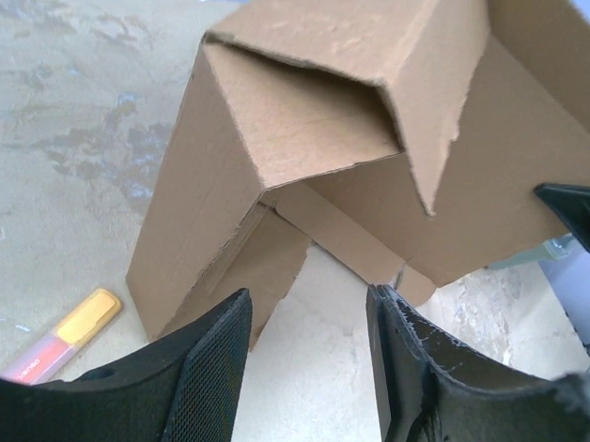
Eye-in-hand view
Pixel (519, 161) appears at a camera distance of 315 mm.
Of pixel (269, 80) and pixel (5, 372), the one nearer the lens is pixel (269, 80).
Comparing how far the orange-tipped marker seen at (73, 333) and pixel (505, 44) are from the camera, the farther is the orange-tipped marker seen at (73, 333).
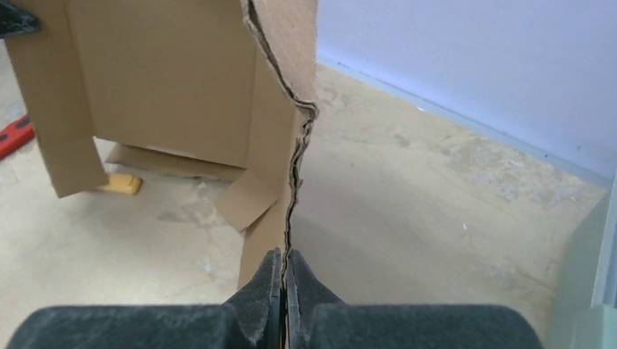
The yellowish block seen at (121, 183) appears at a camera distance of 450 mm.
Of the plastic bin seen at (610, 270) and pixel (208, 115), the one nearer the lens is the plastic bin seen at (610, 270).
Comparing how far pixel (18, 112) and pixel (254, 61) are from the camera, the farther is pixel (18, 112).
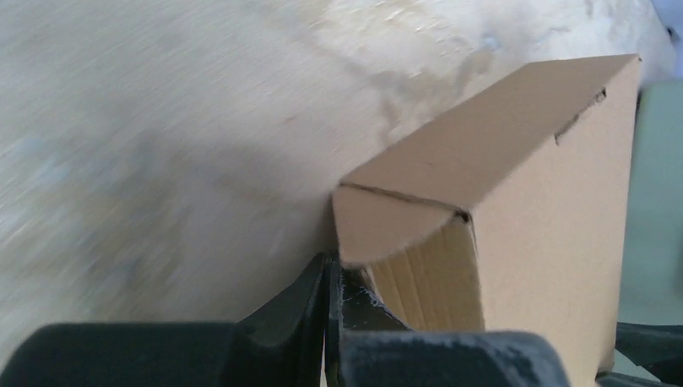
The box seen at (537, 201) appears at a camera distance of 139 mm.
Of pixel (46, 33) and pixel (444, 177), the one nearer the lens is pixel (46, 33).
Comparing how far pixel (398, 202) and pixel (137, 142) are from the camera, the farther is pixel (398, 202).
